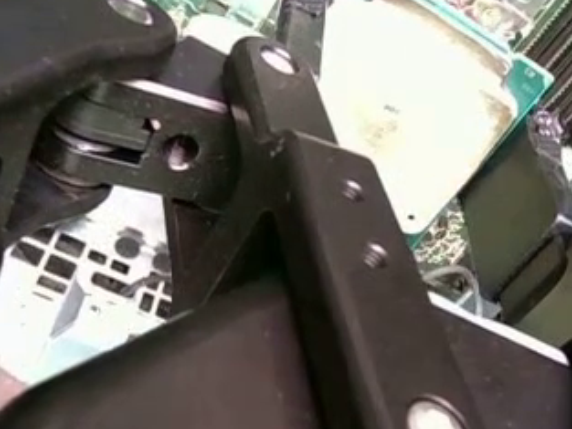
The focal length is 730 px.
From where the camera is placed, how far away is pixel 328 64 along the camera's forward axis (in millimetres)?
154

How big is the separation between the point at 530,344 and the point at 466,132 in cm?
6.6

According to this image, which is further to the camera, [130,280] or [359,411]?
[130,280]

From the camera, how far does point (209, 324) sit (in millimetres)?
78

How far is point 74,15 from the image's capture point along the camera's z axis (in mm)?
106

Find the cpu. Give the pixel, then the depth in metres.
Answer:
[412, 108], 0.157 metres

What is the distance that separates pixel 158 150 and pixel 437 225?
0.19 meters

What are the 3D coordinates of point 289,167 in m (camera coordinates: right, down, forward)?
(0.001, -0.006, 0.095)

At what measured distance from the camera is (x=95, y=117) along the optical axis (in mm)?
112

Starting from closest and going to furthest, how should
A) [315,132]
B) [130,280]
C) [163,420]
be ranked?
[163,420] → [315,132] → [130,280]

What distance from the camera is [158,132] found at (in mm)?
116

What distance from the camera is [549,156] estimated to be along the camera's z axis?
0.15 meters

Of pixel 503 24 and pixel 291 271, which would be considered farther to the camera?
pixel 503 24

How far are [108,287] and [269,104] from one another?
0.21 metres

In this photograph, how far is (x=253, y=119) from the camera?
10.9 cm

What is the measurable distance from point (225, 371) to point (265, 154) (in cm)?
3.8

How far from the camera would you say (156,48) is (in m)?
0.11

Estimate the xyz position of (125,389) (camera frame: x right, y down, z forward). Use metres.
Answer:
(-0.014, 0.016, 0.066)
